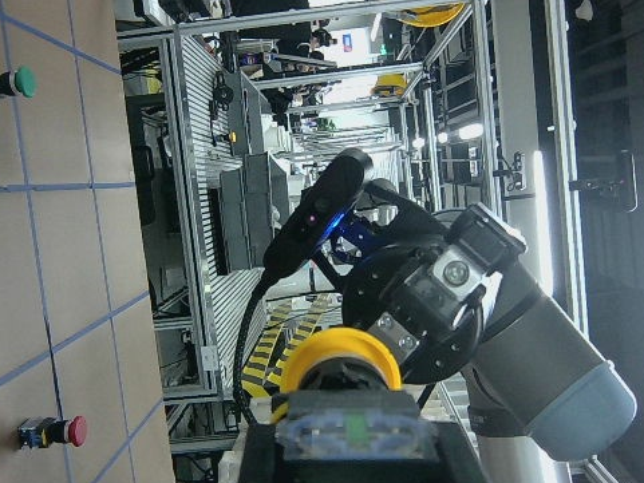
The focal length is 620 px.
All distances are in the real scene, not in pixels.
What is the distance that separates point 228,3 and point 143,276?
4.591ft

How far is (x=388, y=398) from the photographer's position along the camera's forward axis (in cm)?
15.2

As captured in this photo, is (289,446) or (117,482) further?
(117,482)

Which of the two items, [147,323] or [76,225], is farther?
[147,323]

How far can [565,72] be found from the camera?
128.7 centimetres

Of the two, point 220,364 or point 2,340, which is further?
point 220,364

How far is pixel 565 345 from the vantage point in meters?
0.420

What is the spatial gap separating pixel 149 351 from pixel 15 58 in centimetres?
68.1

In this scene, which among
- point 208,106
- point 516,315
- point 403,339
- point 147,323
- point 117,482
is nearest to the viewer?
point 403,339

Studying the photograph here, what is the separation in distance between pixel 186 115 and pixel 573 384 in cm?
166.3

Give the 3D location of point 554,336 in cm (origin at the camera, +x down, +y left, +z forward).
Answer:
(6.3, -15.5, 42.0)

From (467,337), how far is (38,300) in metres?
0.755

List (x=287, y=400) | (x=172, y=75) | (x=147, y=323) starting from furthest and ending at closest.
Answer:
(x=172, y=75), (x=147, y=323), (x=287, y=400)

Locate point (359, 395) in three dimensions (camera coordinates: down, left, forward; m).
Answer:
(0.038, -0.009, 0.155)

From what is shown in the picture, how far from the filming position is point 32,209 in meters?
0.877

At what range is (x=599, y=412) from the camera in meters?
0.414

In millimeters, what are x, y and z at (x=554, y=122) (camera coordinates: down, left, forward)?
(-253, -493, 1329)

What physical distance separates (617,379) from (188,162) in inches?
63.62

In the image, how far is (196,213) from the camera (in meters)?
1.901

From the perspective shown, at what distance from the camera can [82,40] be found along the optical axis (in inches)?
43.78

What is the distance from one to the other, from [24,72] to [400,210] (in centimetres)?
59.3

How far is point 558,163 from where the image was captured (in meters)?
1.361

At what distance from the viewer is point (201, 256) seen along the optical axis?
191.3 cm
